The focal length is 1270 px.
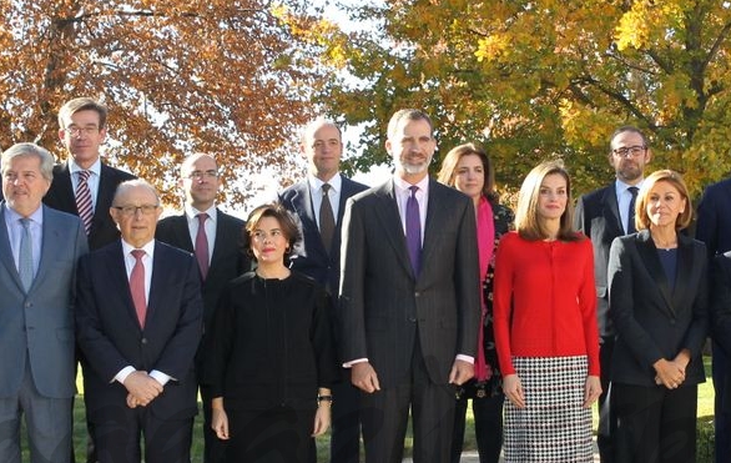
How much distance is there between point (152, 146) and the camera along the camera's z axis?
17.3m

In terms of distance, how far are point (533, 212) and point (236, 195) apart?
1302 cm

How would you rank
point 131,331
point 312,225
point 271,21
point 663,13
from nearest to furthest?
point 131,331, point 312,225, point 663,13, point 271,21

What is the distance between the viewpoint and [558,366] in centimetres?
601

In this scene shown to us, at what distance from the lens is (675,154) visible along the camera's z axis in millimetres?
12948

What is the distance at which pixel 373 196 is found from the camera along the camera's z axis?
610cm

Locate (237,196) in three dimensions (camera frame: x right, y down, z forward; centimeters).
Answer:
(-187, -51, 1882)

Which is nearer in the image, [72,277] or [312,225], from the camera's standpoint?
[72,277]

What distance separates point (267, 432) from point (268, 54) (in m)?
12.8

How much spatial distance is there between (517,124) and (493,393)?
306 inches

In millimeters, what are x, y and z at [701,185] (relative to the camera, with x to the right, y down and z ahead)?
(3424, -472, 12802)

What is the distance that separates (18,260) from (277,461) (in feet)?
4.98

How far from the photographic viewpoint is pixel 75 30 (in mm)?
17808

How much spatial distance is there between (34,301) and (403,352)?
5.64 ft

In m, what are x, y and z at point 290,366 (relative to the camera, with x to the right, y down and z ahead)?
(-0.35, 0.63, 5.97)

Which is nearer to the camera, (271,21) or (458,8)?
(458,8)

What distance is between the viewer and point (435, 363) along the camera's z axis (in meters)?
5.97

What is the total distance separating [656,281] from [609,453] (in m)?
1.40

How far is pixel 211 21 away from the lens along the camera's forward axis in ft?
59.4

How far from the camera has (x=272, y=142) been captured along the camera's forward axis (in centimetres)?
1796

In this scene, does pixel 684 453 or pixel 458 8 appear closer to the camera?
pixel 684 453

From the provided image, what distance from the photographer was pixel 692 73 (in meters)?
13.8

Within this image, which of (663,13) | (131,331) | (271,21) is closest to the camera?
(131,331)
